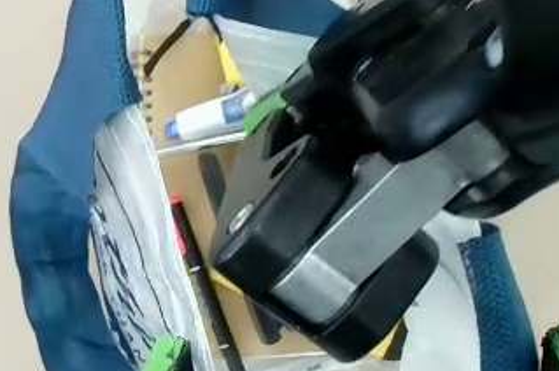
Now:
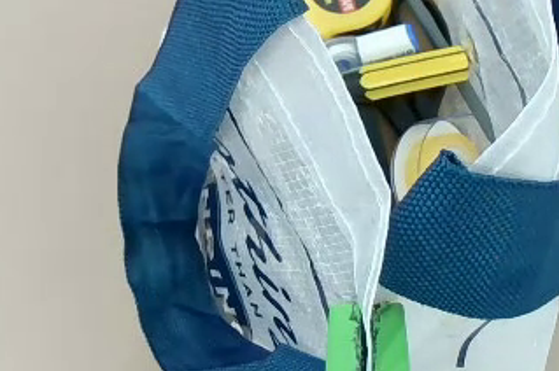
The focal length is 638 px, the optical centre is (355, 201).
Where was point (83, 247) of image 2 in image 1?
[10, 295]
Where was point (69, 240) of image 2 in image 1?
out of view
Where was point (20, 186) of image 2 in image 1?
out of view
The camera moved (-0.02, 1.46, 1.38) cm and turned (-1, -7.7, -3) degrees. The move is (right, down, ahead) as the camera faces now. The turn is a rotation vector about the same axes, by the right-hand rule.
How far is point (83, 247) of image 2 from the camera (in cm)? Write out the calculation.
In image 1: (10, 295)
Lens distortion: too large to triangulate
Depth by eye ≈ 39.5 cm
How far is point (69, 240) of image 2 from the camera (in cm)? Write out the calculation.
In image 1: out of view, so can't triangulate
Depth by eye ≈ 39.5 cm
